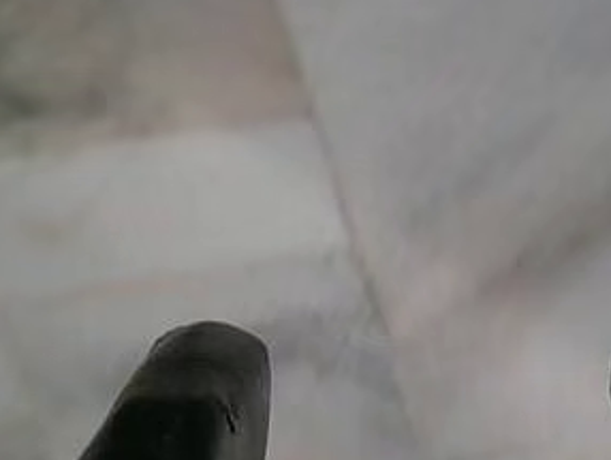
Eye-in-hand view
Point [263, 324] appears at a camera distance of 0.686 meters.
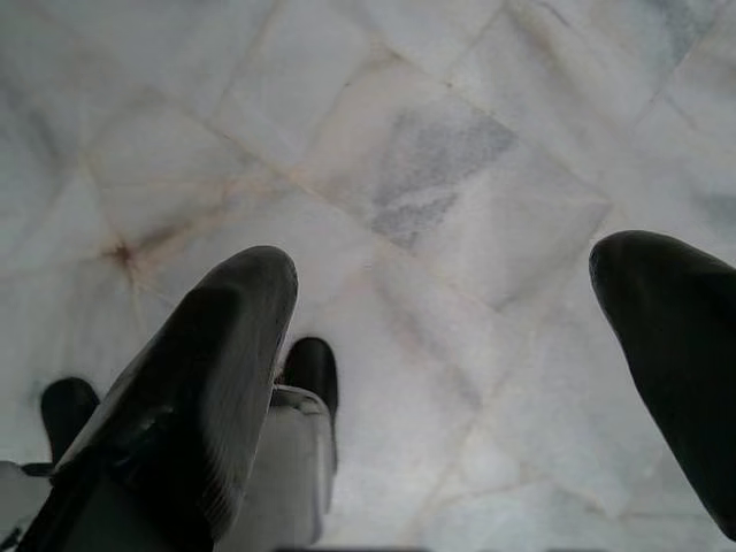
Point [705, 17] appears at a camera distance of 0.743 meters.
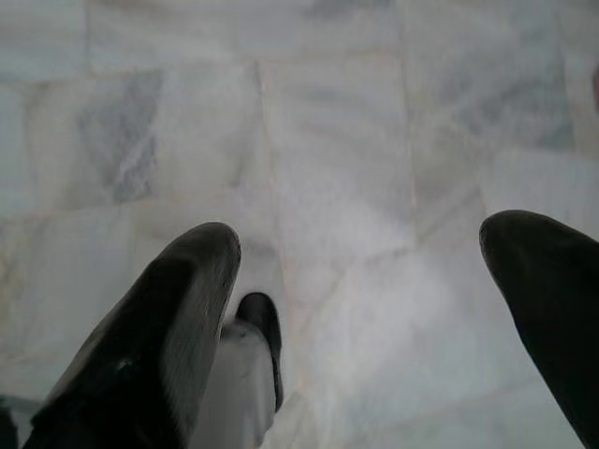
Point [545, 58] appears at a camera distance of 0.775 meters.
